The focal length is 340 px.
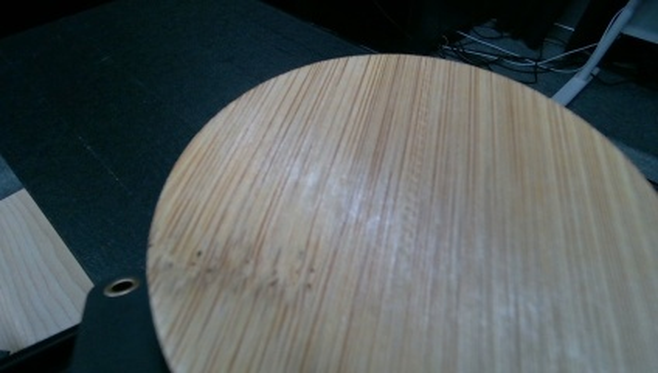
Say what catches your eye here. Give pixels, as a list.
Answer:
- light wooden bench (30, 272)
- disc (404, 226)

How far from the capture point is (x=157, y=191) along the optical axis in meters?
0.435
